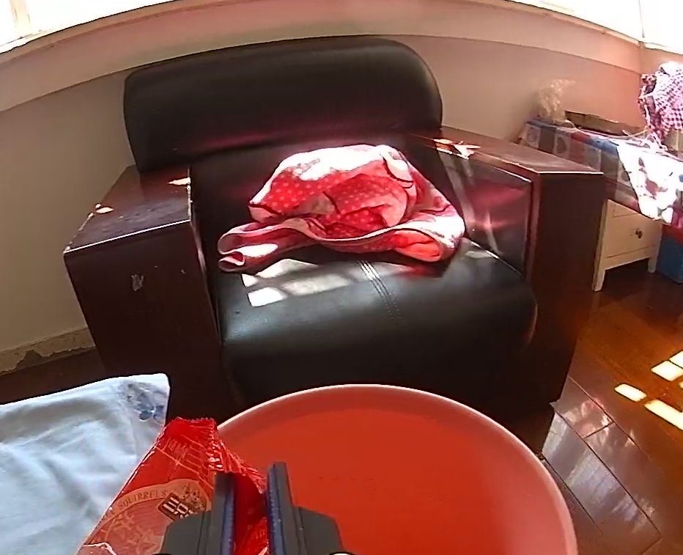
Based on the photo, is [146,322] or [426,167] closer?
[146,322]

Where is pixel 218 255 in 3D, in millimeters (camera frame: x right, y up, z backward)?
(-235, 46, -856)

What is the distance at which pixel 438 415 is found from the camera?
26.5 cm

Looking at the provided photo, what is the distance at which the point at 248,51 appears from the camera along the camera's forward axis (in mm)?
1041

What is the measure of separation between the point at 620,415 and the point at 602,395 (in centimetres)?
7.6

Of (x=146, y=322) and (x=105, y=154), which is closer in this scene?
(x=146, y=322)

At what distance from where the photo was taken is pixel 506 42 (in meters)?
1.36

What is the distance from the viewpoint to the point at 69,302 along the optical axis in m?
1.22

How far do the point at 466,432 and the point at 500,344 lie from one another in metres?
0.54

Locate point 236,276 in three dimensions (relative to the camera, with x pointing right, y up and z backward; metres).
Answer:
(-0.188, 0.004, -0.799)

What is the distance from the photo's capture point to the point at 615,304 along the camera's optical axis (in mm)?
1376

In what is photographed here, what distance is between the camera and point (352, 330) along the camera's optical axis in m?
0.68

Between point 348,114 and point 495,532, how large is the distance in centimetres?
101.7

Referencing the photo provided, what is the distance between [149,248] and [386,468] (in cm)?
41.6

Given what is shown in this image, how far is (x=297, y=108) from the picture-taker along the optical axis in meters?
1.05

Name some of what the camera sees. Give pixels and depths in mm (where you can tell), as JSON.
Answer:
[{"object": "round pink plastic basin", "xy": [489, 532], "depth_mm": 241}, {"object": "crinkly red foil snack wrapper", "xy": [166, 510]}]

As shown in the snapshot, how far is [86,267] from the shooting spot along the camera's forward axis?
0.52 metres
